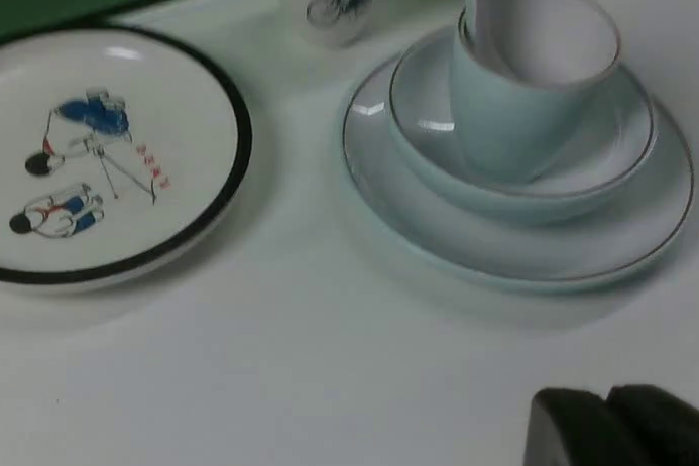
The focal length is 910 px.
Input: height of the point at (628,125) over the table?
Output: It's 42 mm up.
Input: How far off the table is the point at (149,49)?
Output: It's 21 mm up.
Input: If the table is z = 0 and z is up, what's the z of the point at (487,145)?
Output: Its height is 41 mm.
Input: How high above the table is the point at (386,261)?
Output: Its height is 0 mm.
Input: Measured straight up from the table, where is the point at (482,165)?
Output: Its height is 23 mm.
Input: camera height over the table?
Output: The camera is at 352 mm.
